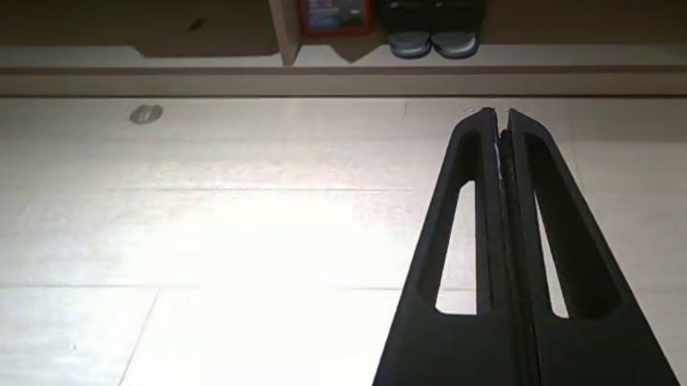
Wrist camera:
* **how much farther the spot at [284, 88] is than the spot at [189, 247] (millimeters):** 222
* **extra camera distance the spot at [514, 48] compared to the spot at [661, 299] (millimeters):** 326
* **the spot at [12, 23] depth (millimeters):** 1418
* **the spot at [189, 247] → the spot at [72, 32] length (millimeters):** 631
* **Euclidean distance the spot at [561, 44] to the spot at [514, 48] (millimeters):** 96
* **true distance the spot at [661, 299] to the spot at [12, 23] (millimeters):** 1384
